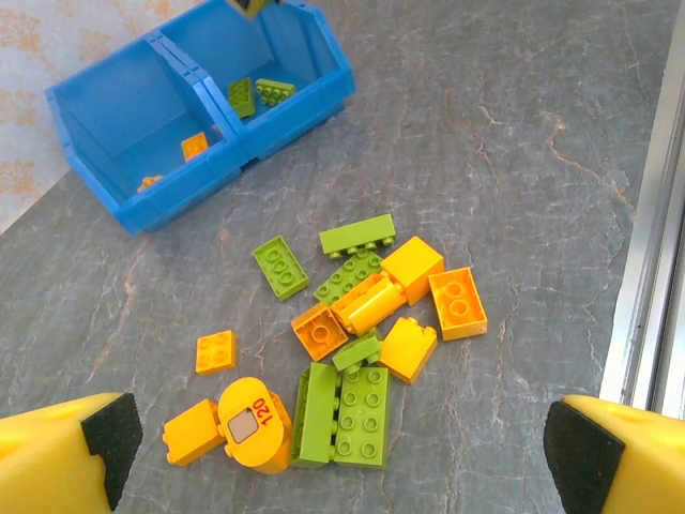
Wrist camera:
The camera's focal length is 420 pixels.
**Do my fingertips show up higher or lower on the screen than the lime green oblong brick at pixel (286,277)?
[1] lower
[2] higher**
1

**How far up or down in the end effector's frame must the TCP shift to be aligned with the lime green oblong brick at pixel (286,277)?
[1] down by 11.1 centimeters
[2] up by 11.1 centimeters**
1

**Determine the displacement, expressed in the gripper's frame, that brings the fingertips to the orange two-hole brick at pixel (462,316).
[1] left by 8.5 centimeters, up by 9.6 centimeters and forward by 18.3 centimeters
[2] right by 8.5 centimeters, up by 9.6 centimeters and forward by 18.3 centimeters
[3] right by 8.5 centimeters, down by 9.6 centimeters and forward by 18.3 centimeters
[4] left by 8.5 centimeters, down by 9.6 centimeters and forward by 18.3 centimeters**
3

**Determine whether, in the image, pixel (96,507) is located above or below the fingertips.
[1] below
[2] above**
1

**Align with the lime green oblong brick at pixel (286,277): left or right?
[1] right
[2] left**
2

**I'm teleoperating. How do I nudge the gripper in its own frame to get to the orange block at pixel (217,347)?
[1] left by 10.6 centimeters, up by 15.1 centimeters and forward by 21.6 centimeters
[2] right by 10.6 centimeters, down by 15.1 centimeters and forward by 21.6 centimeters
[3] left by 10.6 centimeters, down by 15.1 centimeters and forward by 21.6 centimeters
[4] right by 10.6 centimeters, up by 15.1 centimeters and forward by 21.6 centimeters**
3

